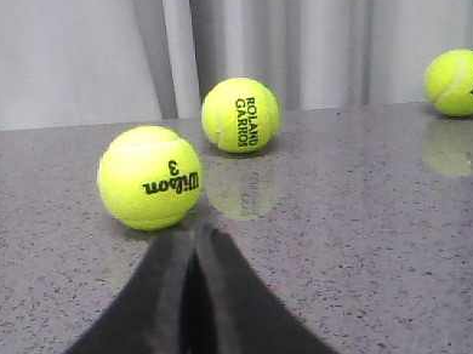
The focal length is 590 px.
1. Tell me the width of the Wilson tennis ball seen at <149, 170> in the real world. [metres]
0.066 m or so.
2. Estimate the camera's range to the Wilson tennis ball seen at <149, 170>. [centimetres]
Maybe 36.1 cm.
